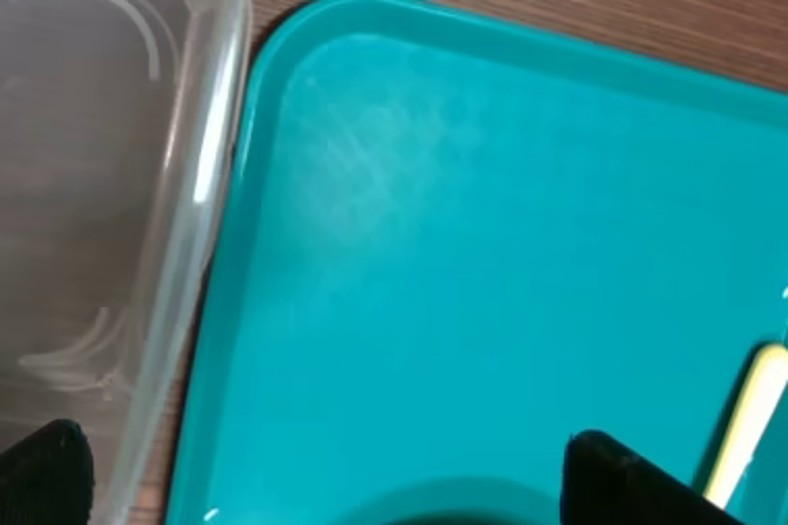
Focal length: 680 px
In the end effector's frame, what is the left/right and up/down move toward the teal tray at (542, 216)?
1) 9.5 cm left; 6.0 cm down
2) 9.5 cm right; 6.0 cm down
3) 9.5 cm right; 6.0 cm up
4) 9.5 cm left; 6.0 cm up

2

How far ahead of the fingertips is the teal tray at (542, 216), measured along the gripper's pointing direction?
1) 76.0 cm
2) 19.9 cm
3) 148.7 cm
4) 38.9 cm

2

